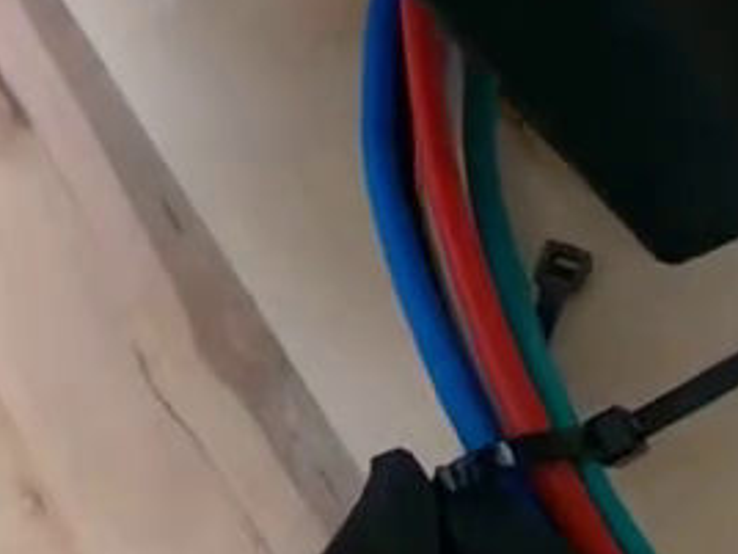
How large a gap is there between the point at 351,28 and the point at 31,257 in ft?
0.214

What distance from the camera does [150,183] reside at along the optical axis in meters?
0.149

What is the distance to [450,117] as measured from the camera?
0.131m

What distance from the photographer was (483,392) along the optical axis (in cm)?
11.6

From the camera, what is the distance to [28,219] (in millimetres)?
153

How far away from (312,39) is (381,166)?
0.097 feet

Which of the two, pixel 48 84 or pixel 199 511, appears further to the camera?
pixel 48 84

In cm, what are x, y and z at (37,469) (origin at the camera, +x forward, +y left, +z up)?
(14.0, 5.3, -3.1)

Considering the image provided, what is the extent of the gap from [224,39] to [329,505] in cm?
7.9

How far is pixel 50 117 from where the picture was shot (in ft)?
0.516

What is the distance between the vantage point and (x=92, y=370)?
0.142 meters

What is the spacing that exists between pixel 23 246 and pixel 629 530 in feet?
0.352

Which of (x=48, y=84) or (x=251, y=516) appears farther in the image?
(x=48, y=84)

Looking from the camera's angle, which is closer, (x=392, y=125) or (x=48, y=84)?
(x=392, y=125)

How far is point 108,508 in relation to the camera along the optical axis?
135 mm

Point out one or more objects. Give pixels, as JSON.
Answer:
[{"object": "black zip tie", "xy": [678, 406]}]

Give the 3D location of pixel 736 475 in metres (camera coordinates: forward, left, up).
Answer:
(0.116, -0.048, -0.026)

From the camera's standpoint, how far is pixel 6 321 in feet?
0.488
